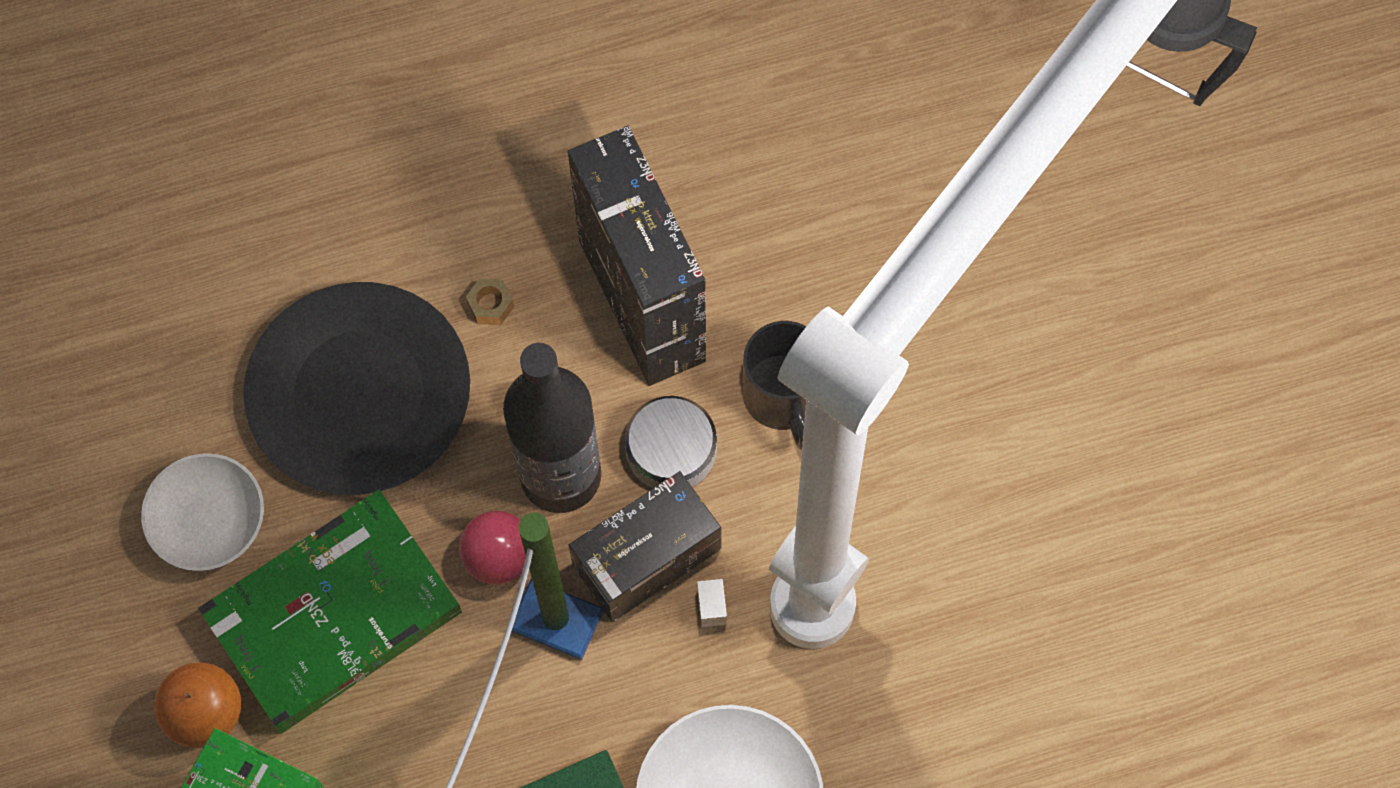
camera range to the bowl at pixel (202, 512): 219 cm
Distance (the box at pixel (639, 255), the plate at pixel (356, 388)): 34 cm
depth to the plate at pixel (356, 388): 223 cm
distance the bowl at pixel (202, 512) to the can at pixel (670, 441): 44 cm
